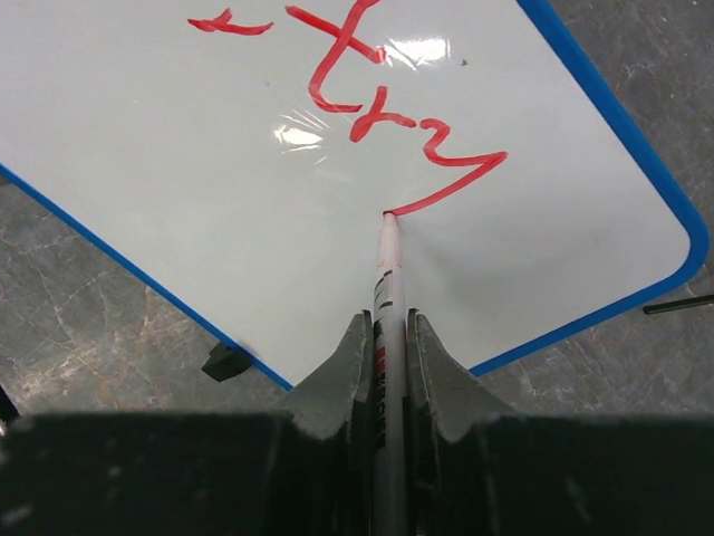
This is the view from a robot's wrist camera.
1. How far is it from the point at (x=638, y=404) over to the point at (x=557, y=375)?
(A) 8.1 centimetres
(B) 13.0 centimetres
(A) 8.1 centimetres
2. Quick one: depth of the point at (x=105, y=183)?
(A) 21.8 centimetres
(B) 13.6 centimetres
(C) 8.4 centimetres
(A) 21.8 centimetres
3. Which of the two, the point at (x=268, y=248) or the point at (x=638, y=404), is further from the camera?
(A) the point at (x=268, y=248)
(B) the point at (x=638, y=404)
(B) the point at (x=638, y=404)
4. Camera-to-point at (x=276, y=375) range?
(A) 49.3 centimetres
(B) 27.0 centimetres
(B) 27.0 centimetres
5. Estimate the camera's range to the point at (x=465, y=106).
(A) 6.9 centimetres
(B) 10.1 centimetres
(C) 14.6 centimetres
(D) 21.2 centimetres
(C) 14.6 centimetres
6. Now determine: the point at (x=356, y=486) or the point at (x=557, y=375), which is farther from the camera?
(A) the point at (x=557, y=375)
(B) the point at (x=356, y=486)
(A) the point at (x=557, y=375)
7. How far is the point at (x=276, y=375) away from the point at (x=105, y=183)?
(A) 36.8 centimetres
(B) 12.7 centimetres
(C) 21.6 centimetres
(D) 7.4 centimetres
(B) 12.7 centimetres
